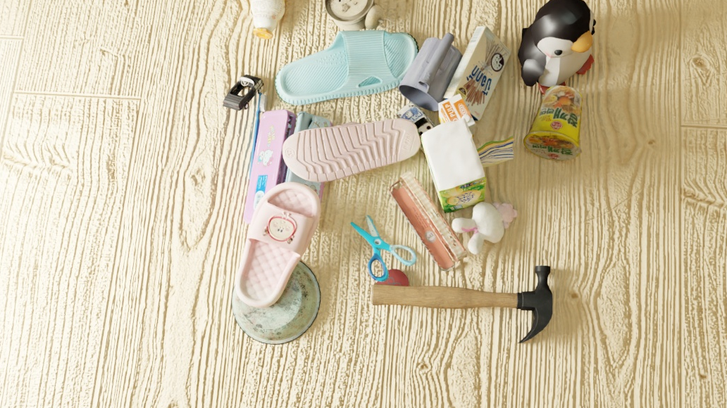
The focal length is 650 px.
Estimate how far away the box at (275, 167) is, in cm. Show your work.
Edges: (262, 113), (248, 223)
Actual size ~ 19.9 cm
Size in pixels = sqrt((262 - 248)**2 + (223 - 113)**2) = 111 px
Depth = focal length * actual size / size in pixels = 650 * 19.9 / 111 = 116.5 cm
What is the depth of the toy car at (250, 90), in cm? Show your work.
Edges: (256, 76), (230, 108)
Actual size ~ 7.5 cm
Size in pixels = sqrt((256 - 230)**2 + (108 - 76)**2) = 41 px
Depth = focal length * actual size / size in pixels = 650 * 7.5 / 41 = 118.9 cm
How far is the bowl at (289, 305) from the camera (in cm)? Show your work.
Edges: (236, 322), (319, 285)
Actual size ~ 15.7 cm
Size in pixels = sqrt((319 - 236)**2 + (322 - 285)**2) = 91 px
Depth = focal length * actual size / size in pixels = 650 * 15.7 / 91 = 112.1 cm
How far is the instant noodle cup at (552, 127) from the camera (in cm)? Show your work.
Edges: (553, 86), (553, 159)
Actual size ~ 12.9 cm
Size in pixels = 159 - 86 = 73 px
Depth = focal length * actual size / size in pixels = 650 * 12.9 / 73 = 114.9 cm
